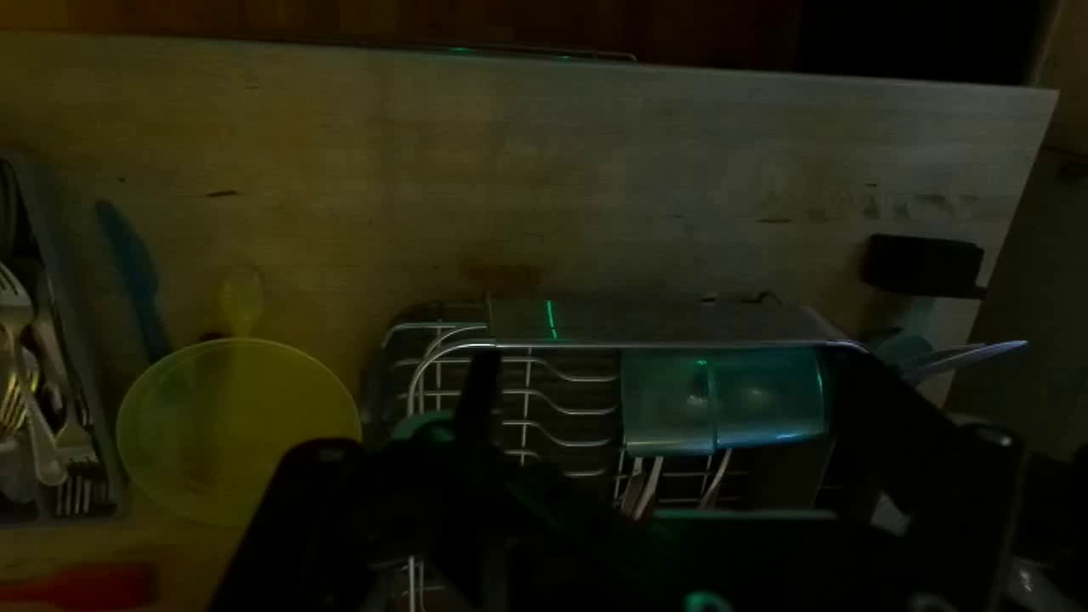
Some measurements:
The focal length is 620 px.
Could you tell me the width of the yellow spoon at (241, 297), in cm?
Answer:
3.6 cm
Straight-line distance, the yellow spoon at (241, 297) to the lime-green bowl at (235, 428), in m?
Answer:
0.127 m
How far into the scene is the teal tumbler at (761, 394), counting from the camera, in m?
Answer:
0.470 m
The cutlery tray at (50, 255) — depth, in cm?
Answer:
42.2 cm
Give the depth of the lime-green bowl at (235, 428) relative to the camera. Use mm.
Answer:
540 mm
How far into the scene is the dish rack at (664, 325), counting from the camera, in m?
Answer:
0.481 m
